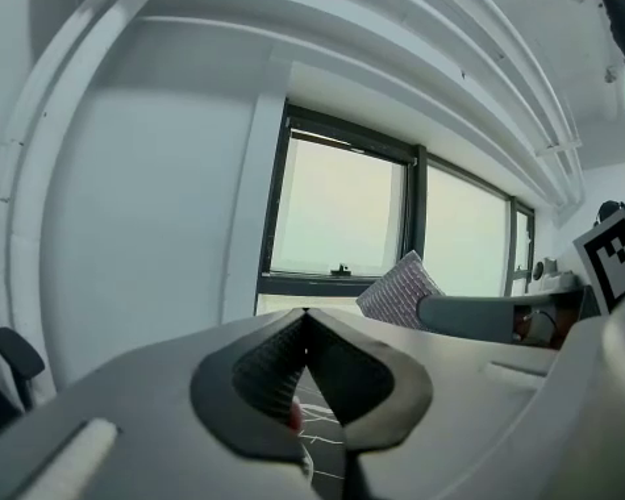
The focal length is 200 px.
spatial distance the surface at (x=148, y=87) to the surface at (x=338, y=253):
112 cm
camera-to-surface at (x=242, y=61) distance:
50 cm
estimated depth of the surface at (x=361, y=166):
105 cm
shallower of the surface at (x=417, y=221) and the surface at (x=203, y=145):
the surface at (x=203, y=145)
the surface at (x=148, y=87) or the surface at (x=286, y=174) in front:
the surface at (x=148, y=87)
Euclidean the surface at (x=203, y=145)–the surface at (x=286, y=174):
47 cm
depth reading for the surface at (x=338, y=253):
108 cm
